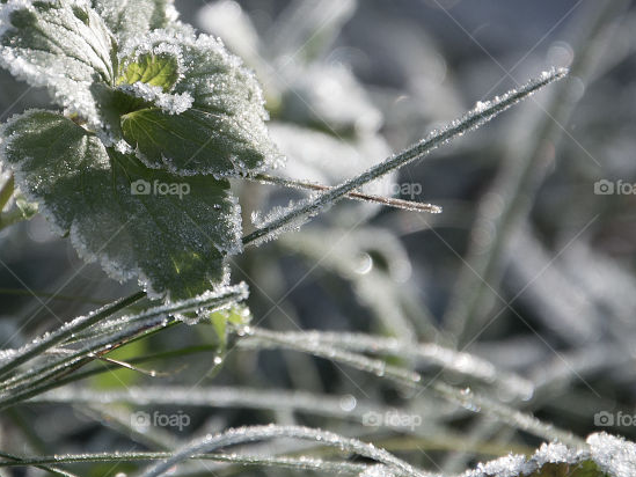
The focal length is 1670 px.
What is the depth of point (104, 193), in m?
0.205
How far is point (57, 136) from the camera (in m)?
0.207
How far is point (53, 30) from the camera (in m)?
0.206
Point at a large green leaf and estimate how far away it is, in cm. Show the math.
Pixel: (125, 205)
Edges: (0, 133), (225, 265)
Size in the image = √((225 − 0)² + (265 − 133)²) = 261 px
True size ≈ 3.2 cm
Distance = focal length × true size / size in the image = 1670 × 3.2 / 261 = 20.5 cm
